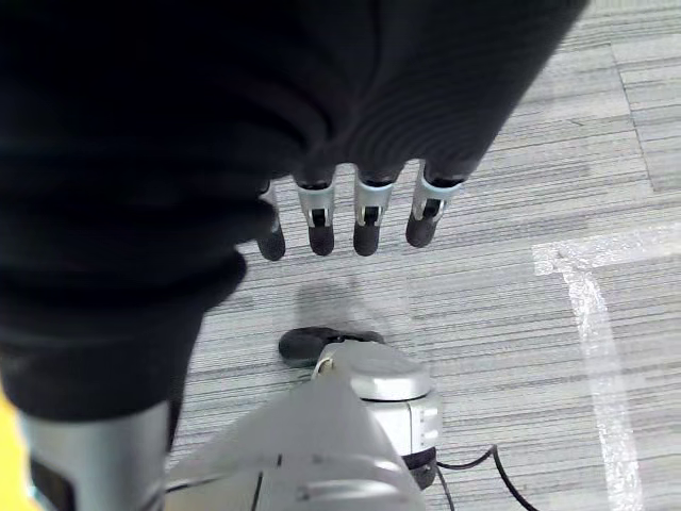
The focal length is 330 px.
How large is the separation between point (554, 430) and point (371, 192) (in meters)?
0.613

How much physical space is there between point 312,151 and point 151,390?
0.055 m

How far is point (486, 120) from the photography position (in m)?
0.073

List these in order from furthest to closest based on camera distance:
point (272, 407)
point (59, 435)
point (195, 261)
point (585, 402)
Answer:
point (585, 402), point (272, 407), point (59, 435), point (195, 261)

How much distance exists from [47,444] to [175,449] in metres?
0.591

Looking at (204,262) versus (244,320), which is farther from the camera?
(244,320)

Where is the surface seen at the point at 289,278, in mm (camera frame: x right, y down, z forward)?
(-62, 11, 605)

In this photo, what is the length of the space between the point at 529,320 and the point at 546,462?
0.230 m

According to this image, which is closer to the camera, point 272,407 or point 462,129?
point 462,129

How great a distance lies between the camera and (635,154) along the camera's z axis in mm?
595

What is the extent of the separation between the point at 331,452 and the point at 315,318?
0.457m

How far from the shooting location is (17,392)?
0.207 ft

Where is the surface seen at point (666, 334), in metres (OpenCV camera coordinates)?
(0.574, 0.105, 0.557)

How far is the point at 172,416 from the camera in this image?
72 mm

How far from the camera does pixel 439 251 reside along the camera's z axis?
601 millimetres

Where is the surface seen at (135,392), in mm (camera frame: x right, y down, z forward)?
(-34, 22, 62)

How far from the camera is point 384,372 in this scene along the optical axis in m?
0.261

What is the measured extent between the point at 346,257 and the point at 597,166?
474mm

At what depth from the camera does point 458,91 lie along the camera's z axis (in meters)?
0.060

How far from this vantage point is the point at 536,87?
0.623 metres

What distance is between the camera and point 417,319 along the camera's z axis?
0.588 meters

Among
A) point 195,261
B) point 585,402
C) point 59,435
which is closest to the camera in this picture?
point 195,261

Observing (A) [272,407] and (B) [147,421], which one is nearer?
(B) [147,421]
